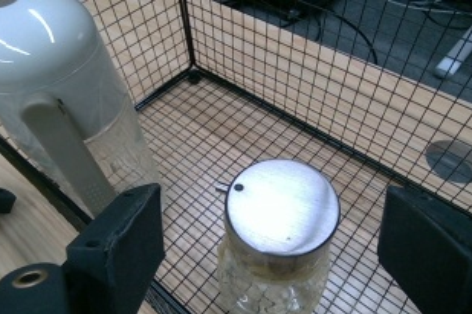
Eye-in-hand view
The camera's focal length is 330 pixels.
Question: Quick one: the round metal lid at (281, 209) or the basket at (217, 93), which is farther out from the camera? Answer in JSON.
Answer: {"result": "basket"}

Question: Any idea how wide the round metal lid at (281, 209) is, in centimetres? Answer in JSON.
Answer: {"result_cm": 4.8}

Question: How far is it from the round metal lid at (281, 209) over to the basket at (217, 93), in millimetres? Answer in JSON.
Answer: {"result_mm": 239}

